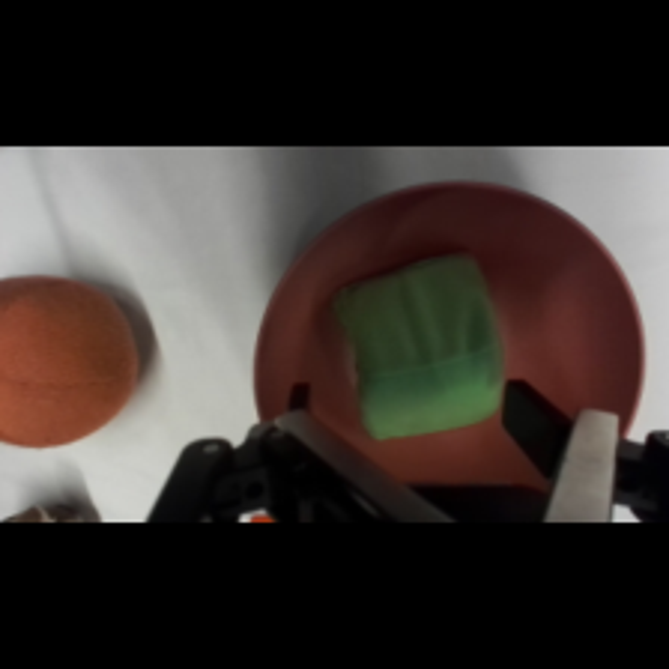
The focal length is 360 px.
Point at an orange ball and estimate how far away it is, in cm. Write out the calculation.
Pixel: (67, 353)
Edge pixels: (68, 282), (68, 440)
Size in pixels = 440 − 282 = 158 px
Physical size ≈ 8.2 cm
Distance from the camera = focal length × physical size / size in pixels = 360 × 8.2 / 158 = 18.7 cm
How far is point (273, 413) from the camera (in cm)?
18.1
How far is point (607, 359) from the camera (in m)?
0.175
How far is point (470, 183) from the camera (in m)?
0.149
